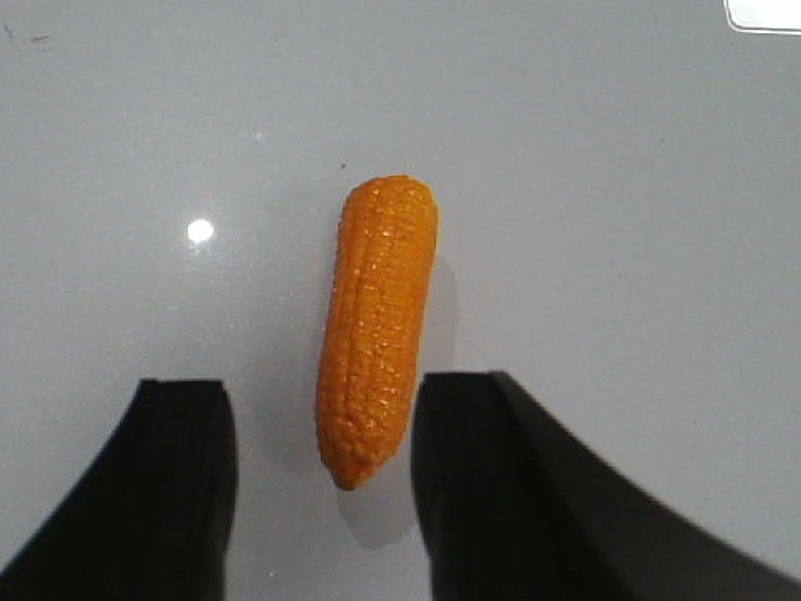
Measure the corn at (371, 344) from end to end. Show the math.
Actual size ≈ 13.3 cm
Endpoints: (352, 488), (395, 176)
Size in the image = √((395 − 352)² + (488 − 176)²) = 315 px
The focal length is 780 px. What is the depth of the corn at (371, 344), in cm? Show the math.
Depth = focal length × actual size / size in the image = 780 × 13.3 / 315 = 32.9 cm
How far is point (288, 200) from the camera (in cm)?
39.4
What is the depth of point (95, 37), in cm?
46.0
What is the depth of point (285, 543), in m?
0.310
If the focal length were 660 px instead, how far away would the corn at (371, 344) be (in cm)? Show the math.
Depth = focal length × actual size / size in the image = 660 × 13.3 / 315 = 27.9 cm
